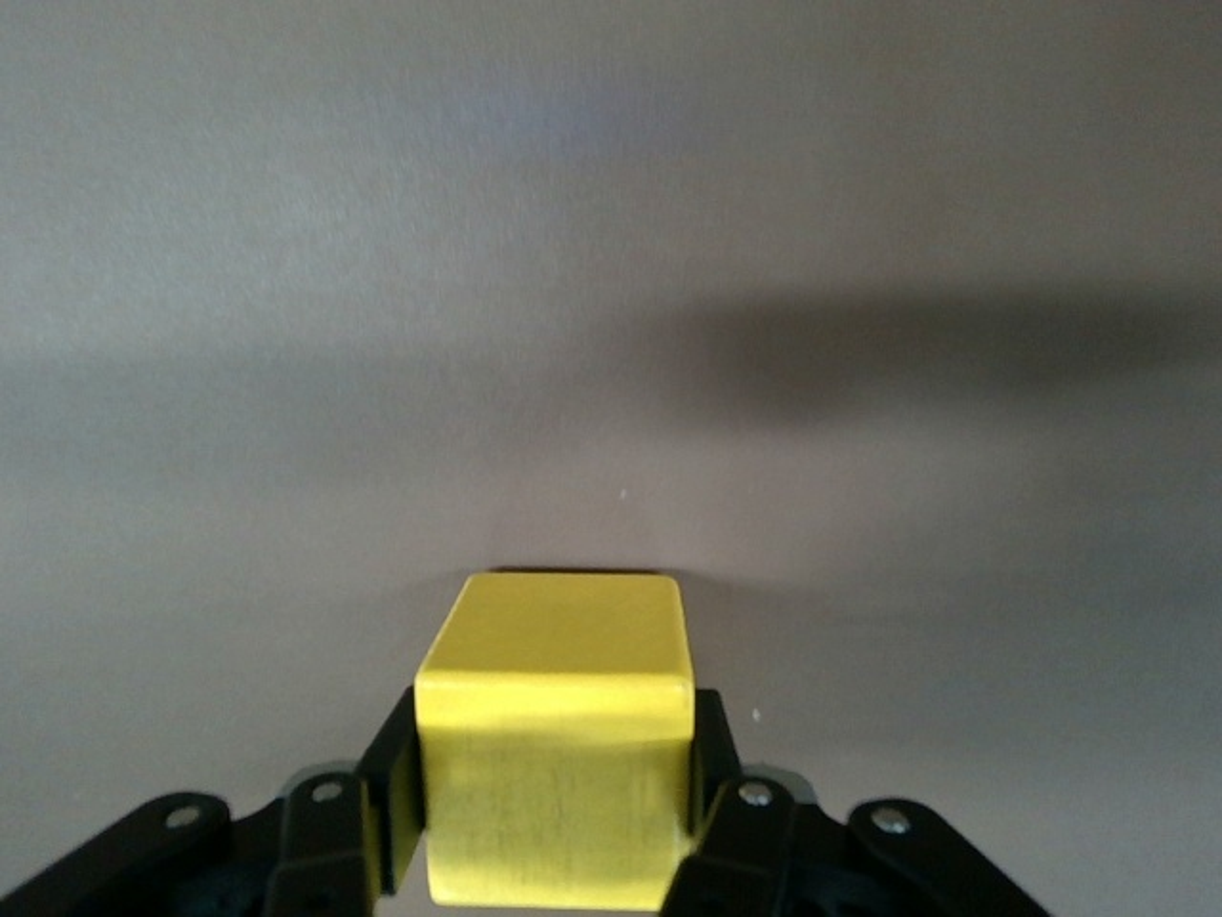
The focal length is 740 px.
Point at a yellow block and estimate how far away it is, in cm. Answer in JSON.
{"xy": [554, 682], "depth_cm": 13.1}
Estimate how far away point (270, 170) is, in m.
0.161
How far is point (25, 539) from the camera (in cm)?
18.0
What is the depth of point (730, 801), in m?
0.112
